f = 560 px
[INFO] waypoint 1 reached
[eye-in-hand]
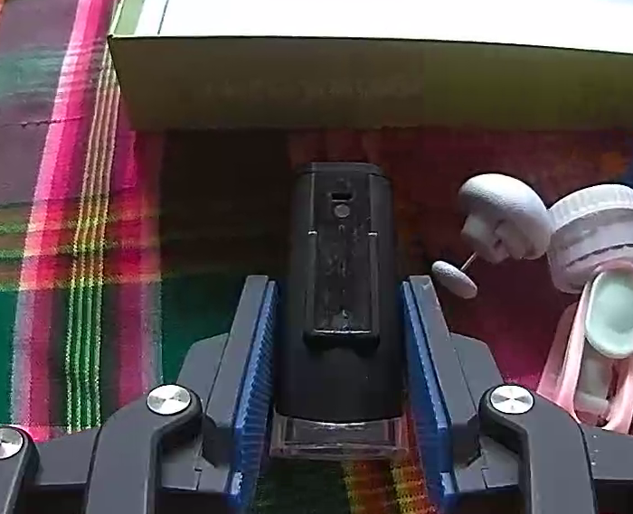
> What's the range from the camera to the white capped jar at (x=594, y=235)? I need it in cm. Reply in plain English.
Roughly 11.8 cm.
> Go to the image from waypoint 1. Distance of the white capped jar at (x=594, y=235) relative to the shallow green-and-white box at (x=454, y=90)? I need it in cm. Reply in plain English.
Just about 5.5 cm.
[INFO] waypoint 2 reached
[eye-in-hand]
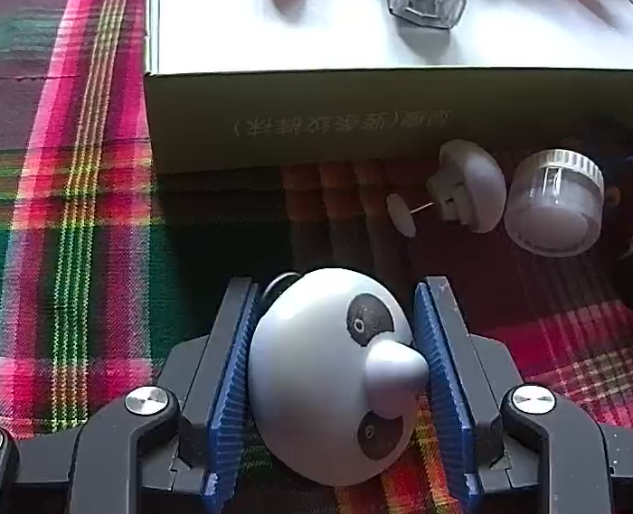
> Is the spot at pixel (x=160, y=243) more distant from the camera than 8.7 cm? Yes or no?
Yes
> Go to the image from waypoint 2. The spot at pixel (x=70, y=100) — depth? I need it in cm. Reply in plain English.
Its depth is about 15.6 cm.
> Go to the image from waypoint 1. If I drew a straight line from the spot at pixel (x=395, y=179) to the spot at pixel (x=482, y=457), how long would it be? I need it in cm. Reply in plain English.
~9.1 cm
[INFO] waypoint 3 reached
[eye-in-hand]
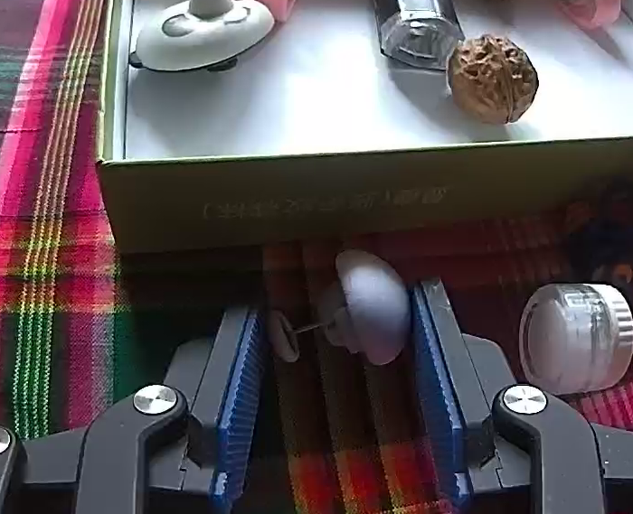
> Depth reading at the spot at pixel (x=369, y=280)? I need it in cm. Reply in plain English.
Looks like 11.3 cm.
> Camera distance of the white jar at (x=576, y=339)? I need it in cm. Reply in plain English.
Around 11.4 cm.
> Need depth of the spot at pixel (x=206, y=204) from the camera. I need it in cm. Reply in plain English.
About 11.8 cm.
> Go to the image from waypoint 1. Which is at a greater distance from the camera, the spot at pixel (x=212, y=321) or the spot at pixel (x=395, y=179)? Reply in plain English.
Probably the spot at pixel (x=395, y=179).
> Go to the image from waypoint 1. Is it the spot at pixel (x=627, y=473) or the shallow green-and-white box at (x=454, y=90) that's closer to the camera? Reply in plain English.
The spot at pixel (x=627, y=473) sits closer.
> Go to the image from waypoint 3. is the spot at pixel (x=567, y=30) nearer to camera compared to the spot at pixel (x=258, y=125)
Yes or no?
No
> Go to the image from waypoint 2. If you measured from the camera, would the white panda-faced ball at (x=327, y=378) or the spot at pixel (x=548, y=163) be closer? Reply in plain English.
The white panda-faced ball at (x=327, y=378) sits closer.
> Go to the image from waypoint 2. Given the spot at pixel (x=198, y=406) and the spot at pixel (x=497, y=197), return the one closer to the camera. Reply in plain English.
Should be the spot at pixel (x=198, y=406).
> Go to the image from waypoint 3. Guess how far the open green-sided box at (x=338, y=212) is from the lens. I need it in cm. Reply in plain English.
13.1 cm.
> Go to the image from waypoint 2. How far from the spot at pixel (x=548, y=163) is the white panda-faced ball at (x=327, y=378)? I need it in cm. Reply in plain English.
About 8.3 cm, straight-line.
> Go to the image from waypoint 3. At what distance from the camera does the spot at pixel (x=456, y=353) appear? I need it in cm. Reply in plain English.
9.4 cm.
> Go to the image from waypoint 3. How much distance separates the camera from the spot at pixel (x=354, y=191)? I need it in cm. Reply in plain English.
Depth: 12.5 cm.
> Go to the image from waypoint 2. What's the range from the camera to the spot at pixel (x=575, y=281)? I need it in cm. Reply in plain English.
I'd estimate 14.9 cm.
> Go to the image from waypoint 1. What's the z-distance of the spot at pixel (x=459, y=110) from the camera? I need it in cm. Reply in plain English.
Approximately 15.1 cm.
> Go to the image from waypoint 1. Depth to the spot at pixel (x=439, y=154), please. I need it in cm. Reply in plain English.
Its depth is about 15.5 cm.
